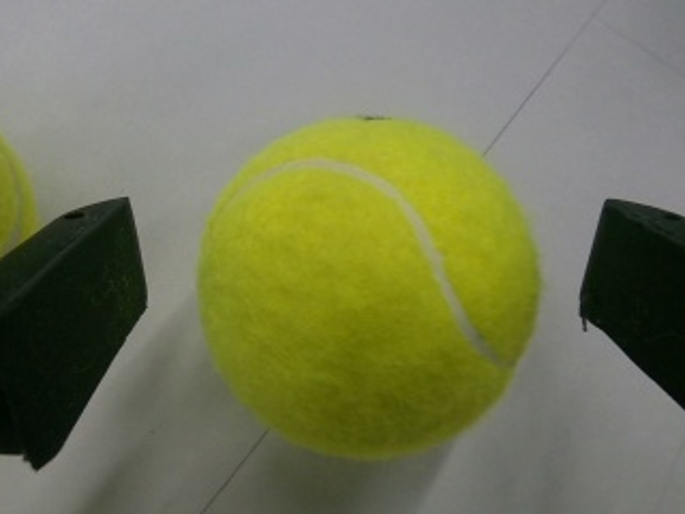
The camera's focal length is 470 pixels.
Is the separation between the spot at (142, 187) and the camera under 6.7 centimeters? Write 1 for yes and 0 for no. 0
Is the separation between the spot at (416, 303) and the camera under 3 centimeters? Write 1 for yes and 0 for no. 0
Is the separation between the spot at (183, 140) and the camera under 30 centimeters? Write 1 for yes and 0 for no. 1
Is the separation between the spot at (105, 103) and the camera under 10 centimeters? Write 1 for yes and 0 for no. 0
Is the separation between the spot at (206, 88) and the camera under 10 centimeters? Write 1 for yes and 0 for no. 0
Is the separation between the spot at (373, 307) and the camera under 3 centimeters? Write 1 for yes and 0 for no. 0
